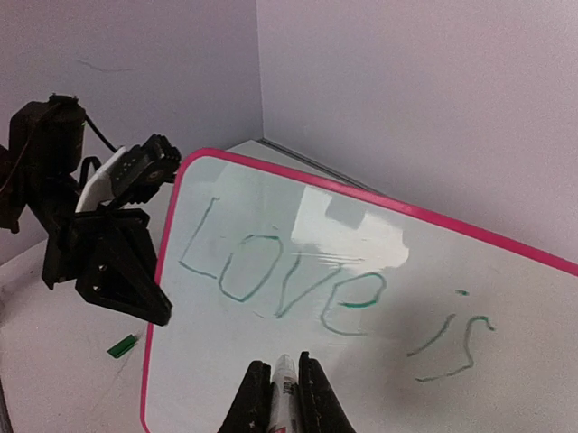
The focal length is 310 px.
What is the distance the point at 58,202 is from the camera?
0.719ft

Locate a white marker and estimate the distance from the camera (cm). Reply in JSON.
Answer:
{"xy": [285, 379], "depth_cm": 8.0}

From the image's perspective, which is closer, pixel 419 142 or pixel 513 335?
pixel 513 335

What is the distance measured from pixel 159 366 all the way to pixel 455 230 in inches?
9.08

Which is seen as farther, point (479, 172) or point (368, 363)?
point (479, 172)

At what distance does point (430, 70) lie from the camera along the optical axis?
16.69 inches

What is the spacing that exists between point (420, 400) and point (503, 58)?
445 millimetres

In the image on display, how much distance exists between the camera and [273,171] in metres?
0.176

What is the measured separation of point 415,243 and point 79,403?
0.395 meters

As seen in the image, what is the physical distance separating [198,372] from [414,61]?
51.8cm

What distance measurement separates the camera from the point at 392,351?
14.5cm

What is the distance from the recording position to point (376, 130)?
1.851 ft

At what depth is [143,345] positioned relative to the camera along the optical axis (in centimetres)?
34.3

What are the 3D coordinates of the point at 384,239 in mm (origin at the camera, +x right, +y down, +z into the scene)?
(50, 11, 149)

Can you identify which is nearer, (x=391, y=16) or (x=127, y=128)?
(x=391, y=16)

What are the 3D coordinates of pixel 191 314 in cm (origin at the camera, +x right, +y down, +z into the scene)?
(-6.3, 6.7, 20.1)

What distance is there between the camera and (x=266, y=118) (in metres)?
0.801

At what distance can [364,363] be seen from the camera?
0.495 ft
